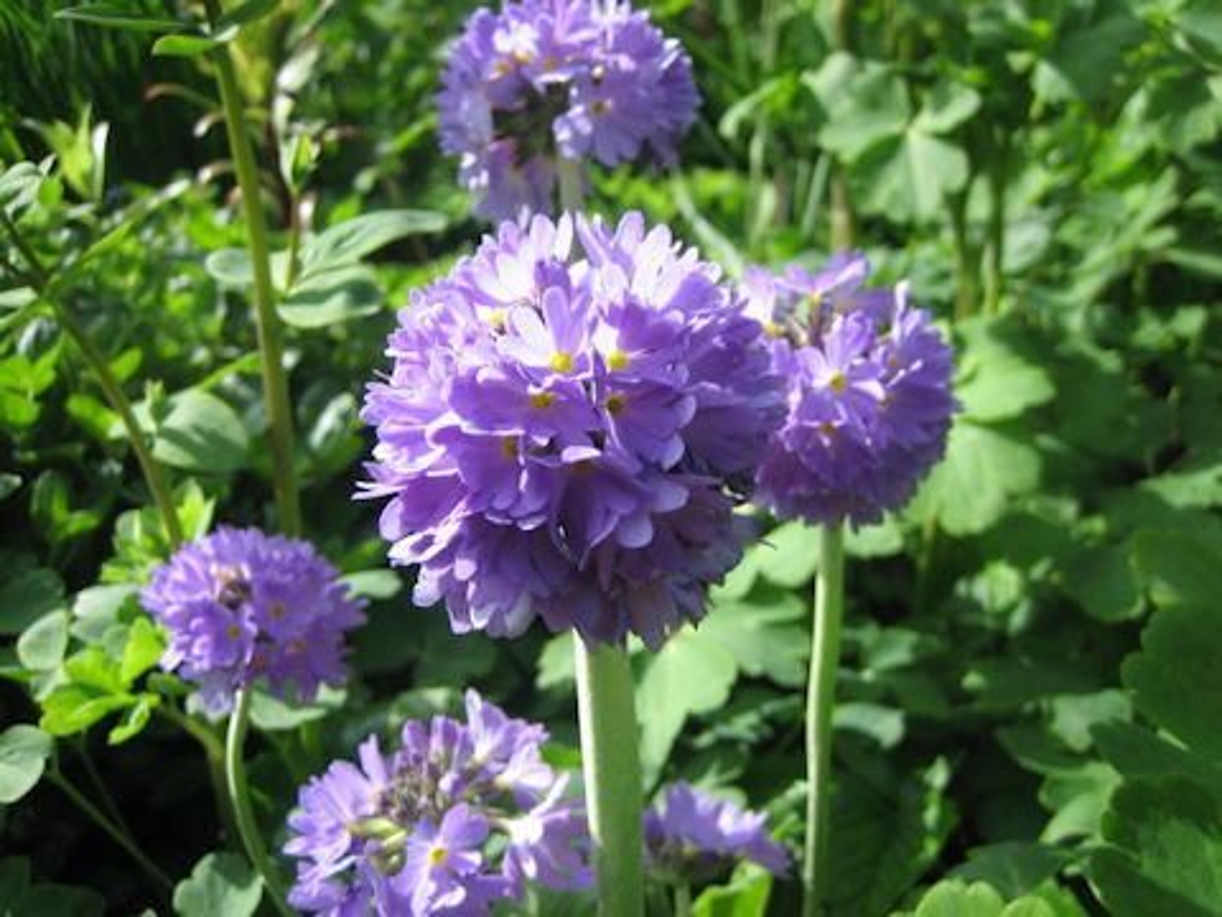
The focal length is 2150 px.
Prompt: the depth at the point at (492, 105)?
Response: 46.6cm

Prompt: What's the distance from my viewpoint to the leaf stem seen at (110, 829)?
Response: 43.5cm

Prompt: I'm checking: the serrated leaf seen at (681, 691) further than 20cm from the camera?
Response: Yes

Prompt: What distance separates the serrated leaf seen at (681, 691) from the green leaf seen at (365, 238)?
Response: 12.0cm

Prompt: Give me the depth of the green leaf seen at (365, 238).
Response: 44.4cm

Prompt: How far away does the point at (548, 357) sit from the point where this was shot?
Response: 33.0cm

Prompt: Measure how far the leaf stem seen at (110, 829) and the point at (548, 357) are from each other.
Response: 16.6cm

